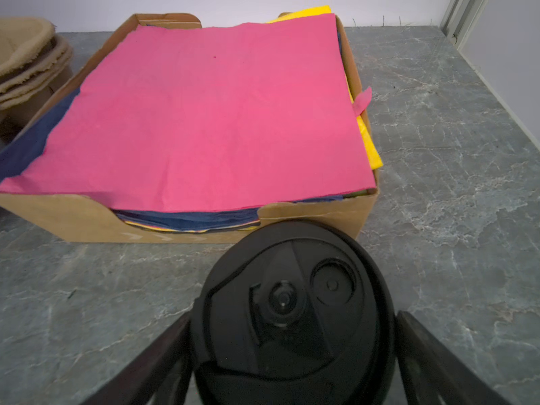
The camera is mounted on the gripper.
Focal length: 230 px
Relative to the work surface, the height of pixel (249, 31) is 0.051 meters.
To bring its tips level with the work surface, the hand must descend 0.046 meters.
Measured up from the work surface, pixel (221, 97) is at 0.050 meters.
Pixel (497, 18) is 0.023 meters above the work surface.
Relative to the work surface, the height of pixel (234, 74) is 0.050 meters.
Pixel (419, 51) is 0.000 meters above the work surface.
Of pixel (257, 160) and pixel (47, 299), pixel (47, 299) is lower.
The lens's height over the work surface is 0.152 meters.
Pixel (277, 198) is 0.051 meters above the work surface.
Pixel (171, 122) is 0.050 meters above the work surface.
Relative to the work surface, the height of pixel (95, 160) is 0.051 meters.
